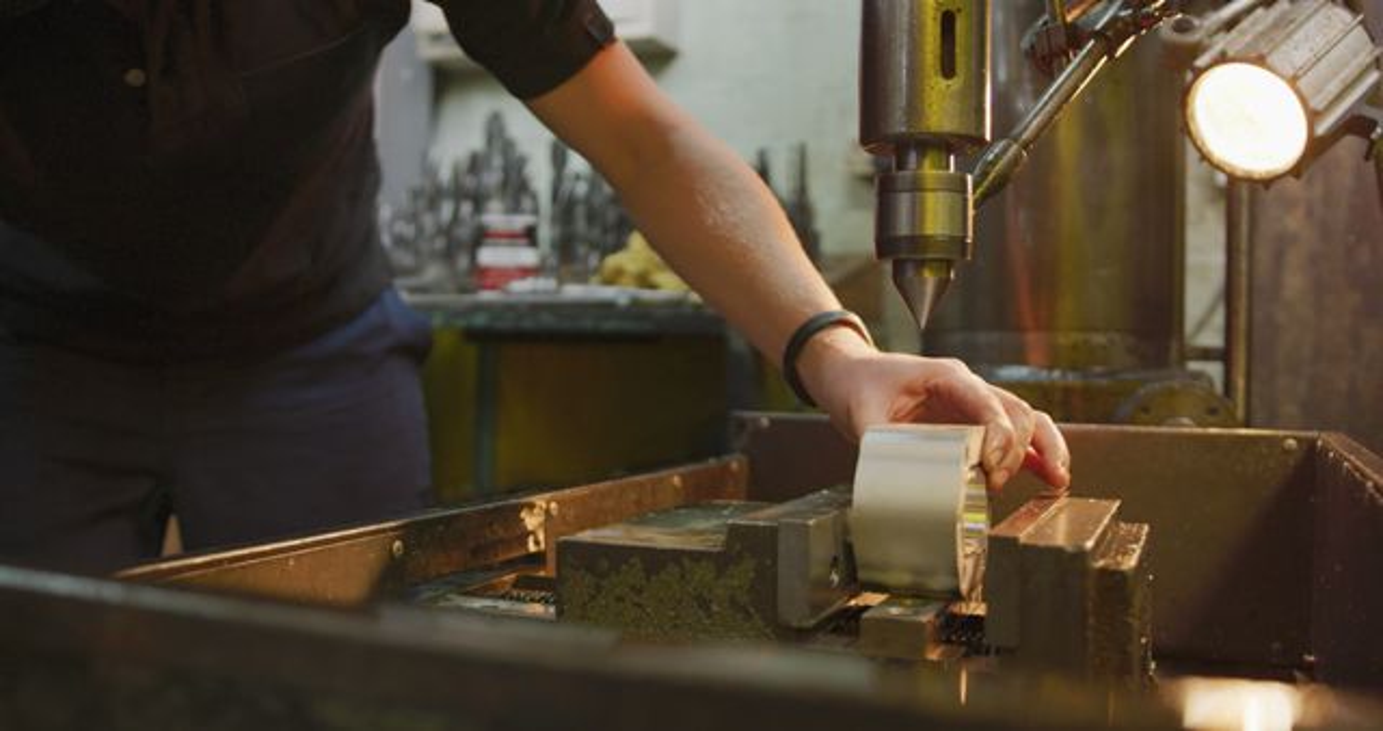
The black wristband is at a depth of 1.2 metres.
